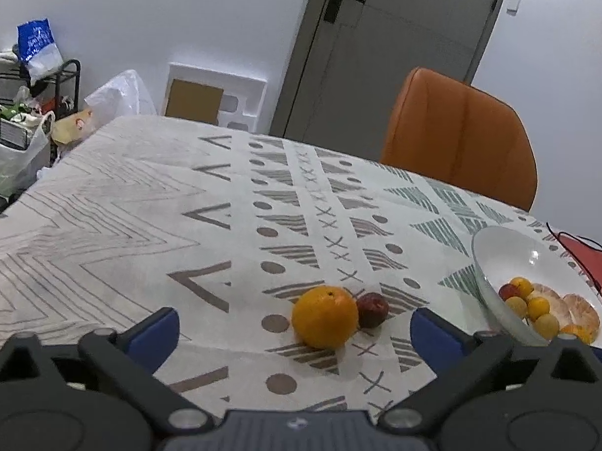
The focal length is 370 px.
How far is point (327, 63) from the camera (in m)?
1.560
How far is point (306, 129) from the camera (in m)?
1.730
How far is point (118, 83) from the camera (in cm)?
134.5
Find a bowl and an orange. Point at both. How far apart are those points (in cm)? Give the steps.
Bowl: pixel (504, 254), depth ≈ 37.4 cm
Orange: pixel (325, 312), depth ≈ 22.3 cm
Gap across the image ≈ 22.2 cm
Depth gap = 37.4 - 22.3 = 15.1 cm
Straight-line distance = √(gap across the image² + depth gap²) = √(22.2² + 15.1²) = 26.8 cm
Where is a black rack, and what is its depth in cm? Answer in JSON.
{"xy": [70, 69], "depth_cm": 140.6}
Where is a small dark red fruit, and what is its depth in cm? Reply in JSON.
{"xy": [372, 305], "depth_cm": 25.2}
